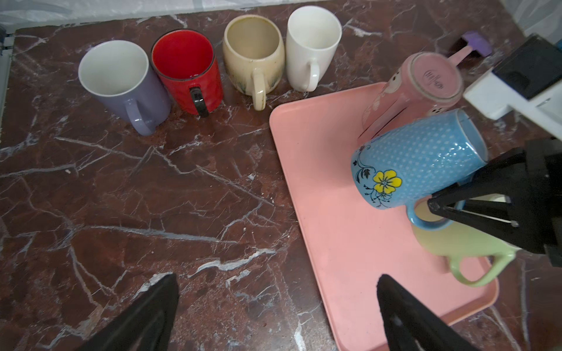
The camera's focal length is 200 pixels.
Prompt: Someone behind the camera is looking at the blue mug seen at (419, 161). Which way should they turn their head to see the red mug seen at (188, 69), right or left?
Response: left

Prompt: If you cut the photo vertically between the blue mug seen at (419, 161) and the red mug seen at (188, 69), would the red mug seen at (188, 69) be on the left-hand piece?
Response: yes

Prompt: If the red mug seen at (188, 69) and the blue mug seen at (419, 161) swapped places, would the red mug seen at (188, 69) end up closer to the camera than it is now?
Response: yes

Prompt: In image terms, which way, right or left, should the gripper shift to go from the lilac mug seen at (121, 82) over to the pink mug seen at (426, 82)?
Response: right

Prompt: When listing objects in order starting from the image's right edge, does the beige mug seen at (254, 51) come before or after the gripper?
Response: after

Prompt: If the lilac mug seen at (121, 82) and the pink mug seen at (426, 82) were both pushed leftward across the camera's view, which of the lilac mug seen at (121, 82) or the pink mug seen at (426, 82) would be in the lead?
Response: the lilac mug

